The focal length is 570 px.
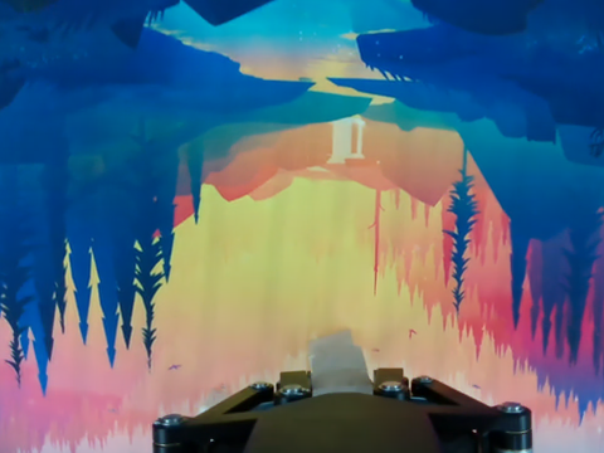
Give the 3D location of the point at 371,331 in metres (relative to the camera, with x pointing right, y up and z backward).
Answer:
(0.048, -0.073, -0.391)

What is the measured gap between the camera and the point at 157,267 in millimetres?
385

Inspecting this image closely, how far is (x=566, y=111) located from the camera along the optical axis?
37.4 centimetres

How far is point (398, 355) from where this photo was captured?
15.48 inches

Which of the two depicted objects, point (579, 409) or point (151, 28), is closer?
point (151, 28)

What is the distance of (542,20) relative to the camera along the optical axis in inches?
14.44

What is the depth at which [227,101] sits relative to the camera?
1.223 feet

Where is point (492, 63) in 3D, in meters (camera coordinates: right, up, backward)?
(0.126, 0.108, -0.370)

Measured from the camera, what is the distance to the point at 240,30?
1.208ft

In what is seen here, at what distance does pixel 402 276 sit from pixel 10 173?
0.859 ft

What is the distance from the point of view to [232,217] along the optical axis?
381 millimetres

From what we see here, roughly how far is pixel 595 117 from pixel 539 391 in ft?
0.643

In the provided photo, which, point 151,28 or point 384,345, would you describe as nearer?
point 151,28

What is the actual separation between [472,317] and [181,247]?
205mm

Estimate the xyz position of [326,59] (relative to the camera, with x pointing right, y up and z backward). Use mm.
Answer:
(16, 108, -370)

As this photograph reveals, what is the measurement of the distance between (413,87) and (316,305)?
160 millimetres

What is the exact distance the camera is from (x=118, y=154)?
0.377 m

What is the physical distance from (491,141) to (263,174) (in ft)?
0.507

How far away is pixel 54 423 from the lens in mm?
396

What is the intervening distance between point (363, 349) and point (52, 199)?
22.7 centimetres
